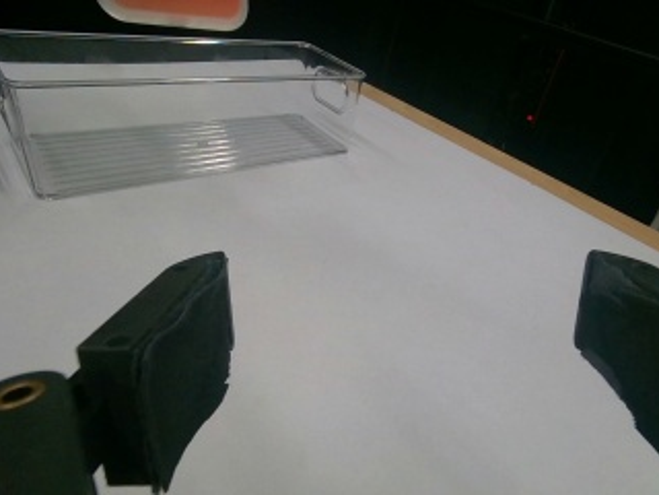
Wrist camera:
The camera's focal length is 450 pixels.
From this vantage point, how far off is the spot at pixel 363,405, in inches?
8 in

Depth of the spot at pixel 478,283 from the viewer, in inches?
11 in

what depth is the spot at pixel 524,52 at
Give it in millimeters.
1620 mm

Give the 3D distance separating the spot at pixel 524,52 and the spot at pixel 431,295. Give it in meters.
1.69 m

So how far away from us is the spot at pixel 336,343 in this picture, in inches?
9 in

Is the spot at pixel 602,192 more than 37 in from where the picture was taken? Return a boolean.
true

